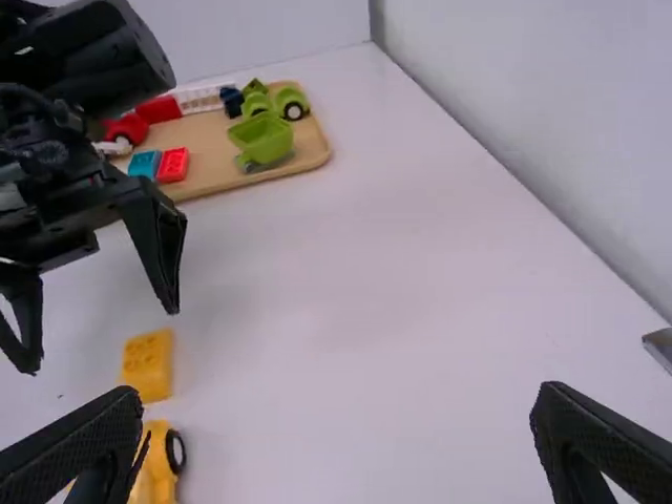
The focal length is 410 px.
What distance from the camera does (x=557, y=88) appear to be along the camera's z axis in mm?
398

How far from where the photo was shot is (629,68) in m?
0.32

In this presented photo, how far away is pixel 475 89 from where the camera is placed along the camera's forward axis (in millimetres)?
540

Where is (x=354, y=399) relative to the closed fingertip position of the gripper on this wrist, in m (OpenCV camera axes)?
(0.012, 0.068, 0.203)

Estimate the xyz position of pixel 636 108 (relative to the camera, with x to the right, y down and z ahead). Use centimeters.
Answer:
(23.6, -11.7, 32.2)

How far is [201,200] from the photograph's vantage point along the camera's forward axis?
1.616 feet

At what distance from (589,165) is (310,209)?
0.28m

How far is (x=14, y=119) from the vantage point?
0.851ft

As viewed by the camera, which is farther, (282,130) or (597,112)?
(282,130)

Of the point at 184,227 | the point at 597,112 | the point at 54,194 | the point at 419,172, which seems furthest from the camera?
the point at 419,172

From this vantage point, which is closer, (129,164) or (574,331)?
(574,331)

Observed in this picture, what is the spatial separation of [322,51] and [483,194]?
52.4cm

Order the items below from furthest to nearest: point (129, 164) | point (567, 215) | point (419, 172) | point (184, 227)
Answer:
point (129, 164), point (419, 172), point (567, 215), point (184, 227)

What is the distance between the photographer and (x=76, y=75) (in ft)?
0.88

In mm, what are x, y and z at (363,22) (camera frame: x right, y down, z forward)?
(51, -451, 786)

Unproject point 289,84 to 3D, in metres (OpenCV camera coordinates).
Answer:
(-0.080, -0.287, 0.683)

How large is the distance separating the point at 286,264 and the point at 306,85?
1.378 ft

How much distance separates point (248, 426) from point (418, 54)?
633 millimetres

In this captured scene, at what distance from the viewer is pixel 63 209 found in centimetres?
25.0

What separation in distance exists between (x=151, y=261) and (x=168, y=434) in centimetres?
11.3

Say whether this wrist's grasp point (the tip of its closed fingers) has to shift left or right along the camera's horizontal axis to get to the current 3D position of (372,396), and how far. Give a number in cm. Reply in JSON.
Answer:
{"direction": "right", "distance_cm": 2.4}

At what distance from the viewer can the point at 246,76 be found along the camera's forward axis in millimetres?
761

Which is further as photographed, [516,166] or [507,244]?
[516,166]

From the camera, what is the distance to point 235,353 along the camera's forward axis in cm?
33.6

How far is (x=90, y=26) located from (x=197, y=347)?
241 mm

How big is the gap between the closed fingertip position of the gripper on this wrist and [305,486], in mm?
200

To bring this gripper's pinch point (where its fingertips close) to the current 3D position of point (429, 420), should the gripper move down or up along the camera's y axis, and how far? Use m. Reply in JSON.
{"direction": "down", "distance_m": 0.077}
